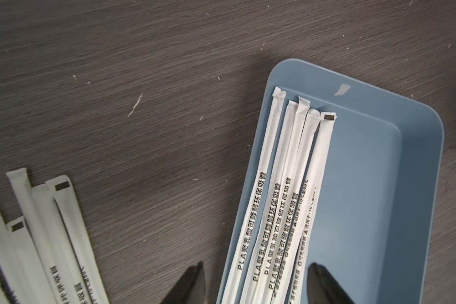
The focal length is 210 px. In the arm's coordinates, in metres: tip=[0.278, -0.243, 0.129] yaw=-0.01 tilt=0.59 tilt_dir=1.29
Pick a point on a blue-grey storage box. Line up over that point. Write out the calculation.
Blue-grey storage box: pixel (370, 233)
Going straight down, the gripper lands at: (231, 233)
Gap right in the image ≈ 0.153 m
Gap up in the image ≈ -0.009 m
Image right, in the arm's axes = (cos(yaw), sin(yaw)) = (cos(-0.01), sin(-0.01)) = (1.000, -0.010)
Image up, in the arm's axes = (-sin(yaw), cos(yaw)) = (0.010, 1.000)
Move = gap right × image right + gap up × image up = 0.153 × (1.000, -0.010) + (-0.009) × (0.010, 1.000) = (0.153, -0.011) m
Goal = tip + move = (0.278, -0.243) + (0.153, -0.011) = (0.431, -0.254) m
Length of the move = √(0.153² + (-0.011)²) = 0.153 m
Lined up before the move (within 0.02 m)? 0.153 ≥ 0.02, so no
